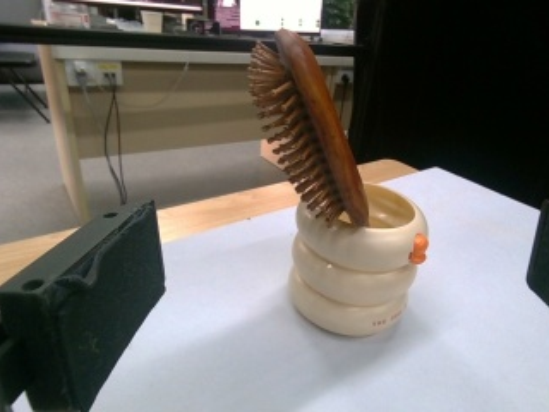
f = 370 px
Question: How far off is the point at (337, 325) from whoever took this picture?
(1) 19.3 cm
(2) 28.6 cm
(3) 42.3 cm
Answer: 2

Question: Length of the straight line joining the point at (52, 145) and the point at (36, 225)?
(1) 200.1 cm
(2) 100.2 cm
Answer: 2

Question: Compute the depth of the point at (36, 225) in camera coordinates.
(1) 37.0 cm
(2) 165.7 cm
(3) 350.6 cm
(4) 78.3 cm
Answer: 2

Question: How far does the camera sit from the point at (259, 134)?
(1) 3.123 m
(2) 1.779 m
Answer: 2

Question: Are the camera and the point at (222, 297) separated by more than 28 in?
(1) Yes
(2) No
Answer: 2

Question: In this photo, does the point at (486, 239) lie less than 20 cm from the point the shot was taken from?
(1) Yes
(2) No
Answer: 2

